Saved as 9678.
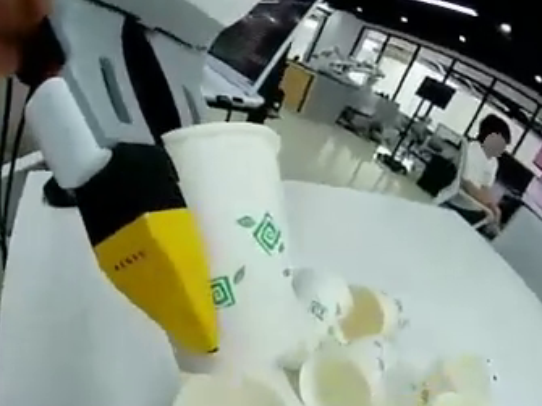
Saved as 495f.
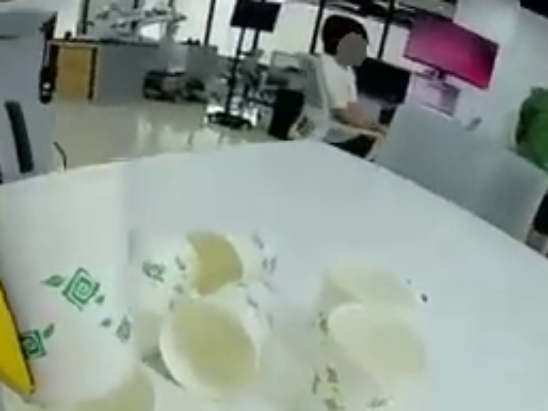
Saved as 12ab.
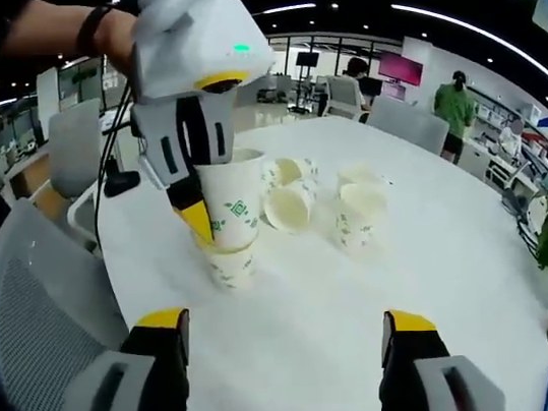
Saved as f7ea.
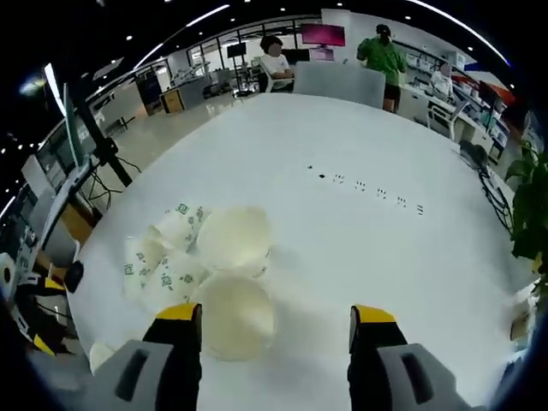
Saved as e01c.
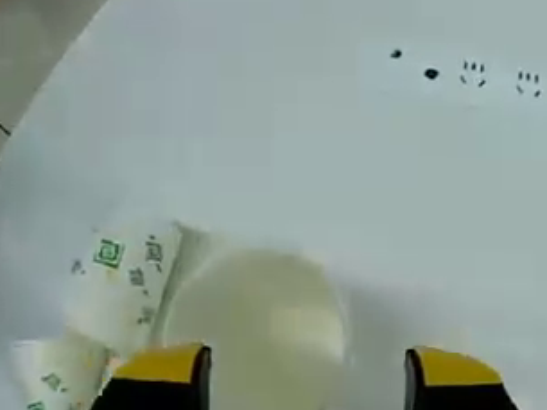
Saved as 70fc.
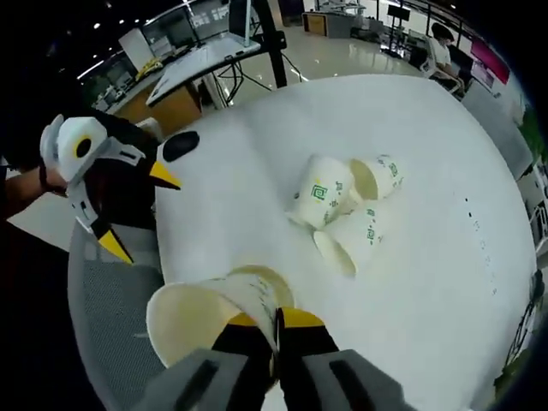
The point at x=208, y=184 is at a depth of 30.9 centimetres.
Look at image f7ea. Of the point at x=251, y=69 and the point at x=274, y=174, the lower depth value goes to the point at x=274, y=174.
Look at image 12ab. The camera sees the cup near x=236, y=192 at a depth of 16.8 centimetres.
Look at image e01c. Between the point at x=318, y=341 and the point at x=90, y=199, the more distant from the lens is the point at x=90, y=199.
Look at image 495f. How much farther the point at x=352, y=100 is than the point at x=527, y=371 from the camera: 177.1 centimetres.
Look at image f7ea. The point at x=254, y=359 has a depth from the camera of 15.7 centimetres.
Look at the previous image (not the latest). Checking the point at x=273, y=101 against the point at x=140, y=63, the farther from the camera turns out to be the point at x=140, y=63.
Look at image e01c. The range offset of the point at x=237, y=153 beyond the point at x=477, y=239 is 8.4 centimetres.
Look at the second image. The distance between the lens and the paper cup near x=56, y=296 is 13.2 centimetres.
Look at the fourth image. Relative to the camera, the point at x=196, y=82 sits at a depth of 315.5 centimetres.
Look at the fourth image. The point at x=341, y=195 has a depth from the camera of 28.8 centimetres.
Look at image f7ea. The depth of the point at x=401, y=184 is 29.2 centimetres.
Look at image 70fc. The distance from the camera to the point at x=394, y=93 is 34.6 centimetres.
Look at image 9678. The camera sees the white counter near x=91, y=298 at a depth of 28.4 centimetres.
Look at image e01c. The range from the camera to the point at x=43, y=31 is 254.8 centimetres.
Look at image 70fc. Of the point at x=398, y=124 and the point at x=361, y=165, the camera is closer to the point at x=361, y=165.
